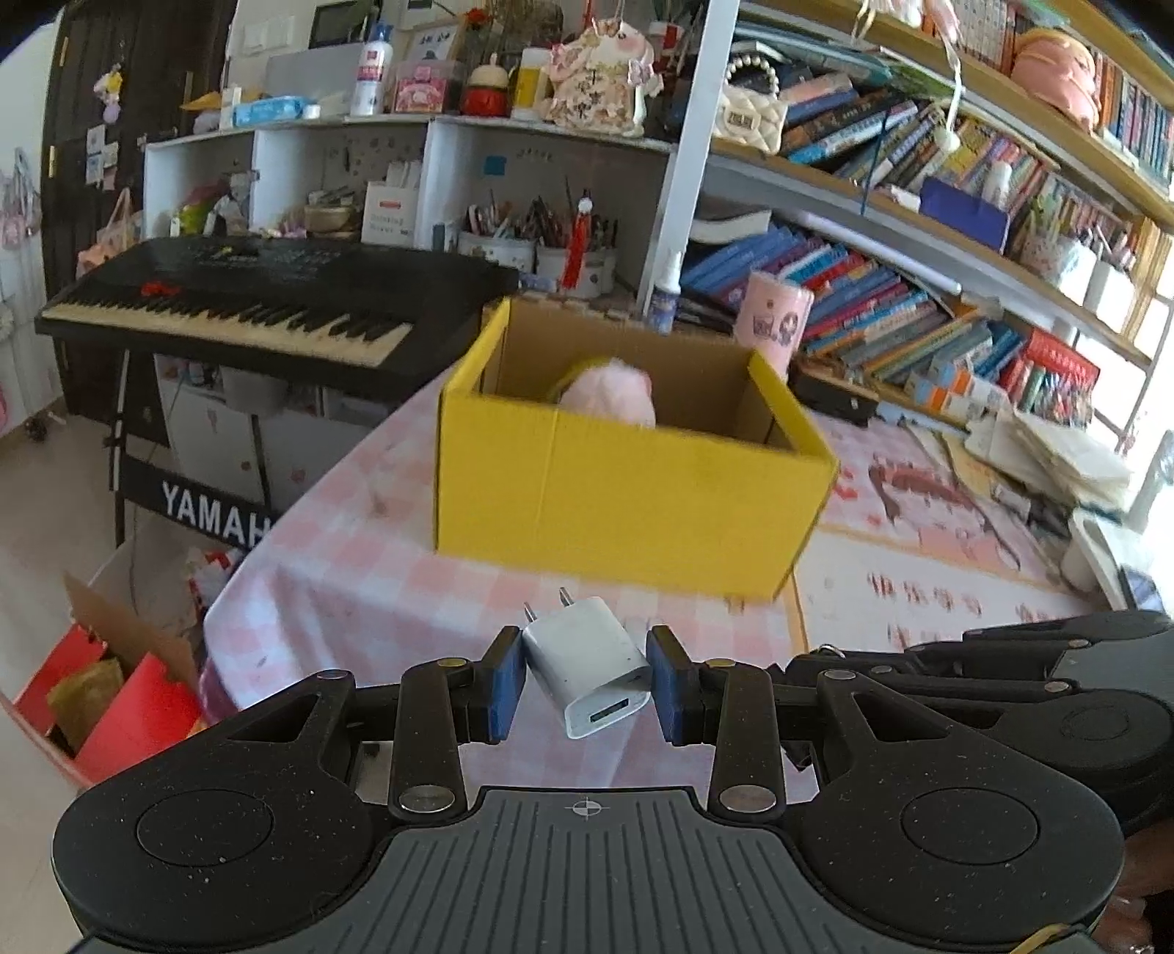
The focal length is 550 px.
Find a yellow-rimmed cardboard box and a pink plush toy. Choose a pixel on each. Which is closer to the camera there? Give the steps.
Yellow-rimmed cardboard box: at (711, 498), depth ≈ 31.9 cm
Pink plush toy: at (617, 392), depth ≈ 37.0 cm
Depths: 31.9 < 37.0
Answer: yellow-rimmed cardboard box
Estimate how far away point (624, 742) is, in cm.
33.3
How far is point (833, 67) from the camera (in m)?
0.537
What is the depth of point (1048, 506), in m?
0.624
